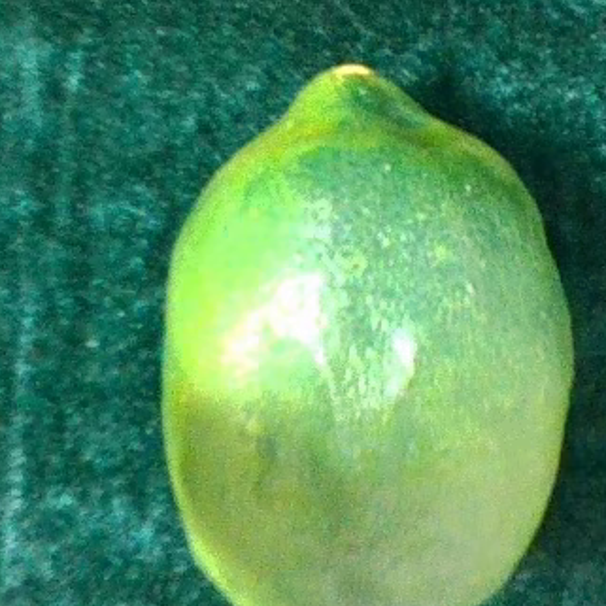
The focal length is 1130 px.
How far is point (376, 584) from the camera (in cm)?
15.7
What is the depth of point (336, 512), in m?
0.151
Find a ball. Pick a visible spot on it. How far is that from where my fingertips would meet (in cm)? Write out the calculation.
Where the fingertips would meet: pixel (359, 537), depth ≈ 12.0 cm
Ball: pixel (367, 369), depth ≈ 14.6 cm
Forward = object depth − fingertip depth = 14.6 − 12.0 = 2.6 cm
Right of the fingertips ≈ 0.2 cm
Down from the fingertips ≈ -1.5 cm
Total distance = √(forward² + right² + down²) = √(2.6² + 0.2² + (-1.5)²) = 3.0 cm
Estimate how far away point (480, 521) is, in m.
0.154
